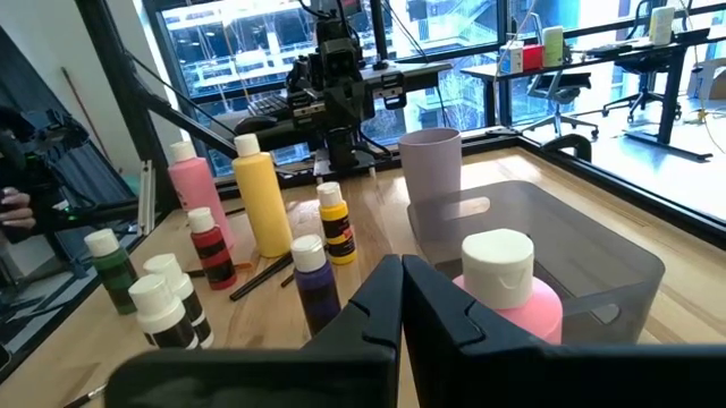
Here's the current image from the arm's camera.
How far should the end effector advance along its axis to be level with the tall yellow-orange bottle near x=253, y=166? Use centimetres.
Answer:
34.2
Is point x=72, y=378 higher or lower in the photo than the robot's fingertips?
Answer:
lower
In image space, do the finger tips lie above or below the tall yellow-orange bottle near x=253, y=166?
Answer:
below
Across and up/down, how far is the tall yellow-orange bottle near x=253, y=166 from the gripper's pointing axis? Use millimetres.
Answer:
156 to the left, 60 down
